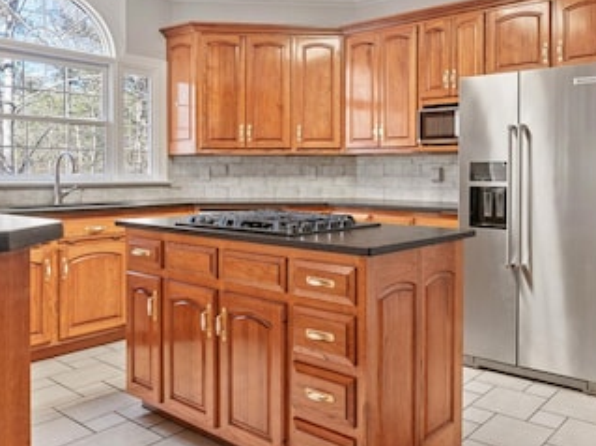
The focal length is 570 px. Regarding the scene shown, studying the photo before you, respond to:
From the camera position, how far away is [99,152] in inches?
192

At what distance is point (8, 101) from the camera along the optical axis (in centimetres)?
441

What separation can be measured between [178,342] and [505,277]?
1783mm

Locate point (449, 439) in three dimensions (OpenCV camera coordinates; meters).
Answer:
(0.63, 0.89, 2.36)

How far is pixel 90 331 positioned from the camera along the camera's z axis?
4.20 m

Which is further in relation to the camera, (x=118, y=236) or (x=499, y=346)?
(x=118, y=236)

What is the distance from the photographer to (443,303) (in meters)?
2.28

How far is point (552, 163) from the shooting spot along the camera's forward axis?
9.66 ft

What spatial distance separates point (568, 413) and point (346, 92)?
300 centimetres

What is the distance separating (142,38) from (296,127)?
4.80 ft

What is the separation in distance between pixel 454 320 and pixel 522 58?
6.55ft

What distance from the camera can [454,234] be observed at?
227cm

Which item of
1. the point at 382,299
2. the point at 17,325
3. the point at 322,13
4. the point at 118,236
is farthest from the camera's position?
the point at 322,13

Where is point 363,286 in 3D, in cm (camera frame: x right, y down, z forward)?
(23, 21, 193)

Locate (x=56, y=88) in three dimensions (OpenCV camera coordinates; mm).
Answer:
(-1763, -1037, 4631)

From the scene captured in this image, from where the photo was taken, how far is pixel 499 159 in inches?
126

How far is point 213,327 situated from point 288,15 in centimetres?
341

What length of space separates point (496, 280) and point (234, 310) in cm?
163

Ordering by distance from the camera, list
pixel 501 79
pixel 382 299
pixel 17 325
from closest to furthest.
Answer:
pixel 17 325, pixel 382 299, pixel 501 79

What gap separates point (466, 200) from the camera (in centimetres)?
340

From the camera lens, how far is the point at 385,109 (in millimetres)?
4397

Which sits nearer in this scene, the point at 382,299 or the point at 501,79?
the point at 382,299

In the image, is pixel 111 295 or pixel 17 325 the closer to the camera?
pixel 17 325
